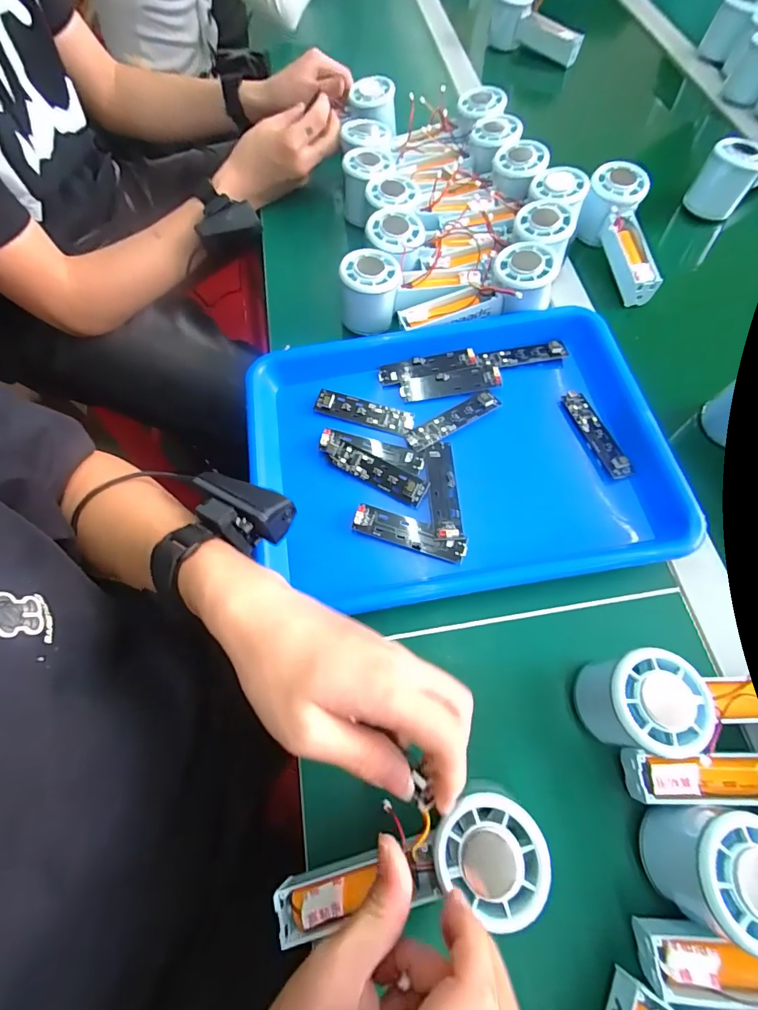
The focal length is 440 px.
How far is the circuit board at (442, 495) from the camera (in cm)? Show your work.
Edges: (436, 443), (448, 536)
Physical size ≈ 7.8 cm
Size in the image = √((448 − 436)² + (536 − 443)²) = 94 px
Depth = focal length × physical size ÷ size in the image = 440 × 7.8 ÷ 94 = 36.5 cm
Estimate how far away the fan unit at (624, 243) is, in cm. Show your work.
Edges: (610, 161), (628, 308)
Physical size ≈ 15.9 cm
Size in the image = √((628 − 610)² + (308 − 161)²) = 148 px
Depth = focal length × physical size ÷ size in the image = 440 × 15.9 ÷ 148 = 47.3 cm
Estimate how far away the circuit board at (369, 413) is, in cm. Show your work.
Edges: (316, 399), (414, 426)
Physical size ≈ 9.3 cm
Size in the image = √((414 − 316)² + (426 − 399)²) = 102 px
Depth = focal length × physical size ÷ size in the image = 440 × 9.3 ÷ 102 = 40.1 cm
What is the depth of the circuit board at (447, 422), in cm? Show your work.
Edges: (407, 445), (496, 398)
Physical size ≈ 8.9 cm
Size in the image = √((496 − 407)² + (445 − 398)²) = 101 px
Depth = focal length × physical size ÷ size in the image = 440 × 8.9 ÷ 101 = 38.8 cm
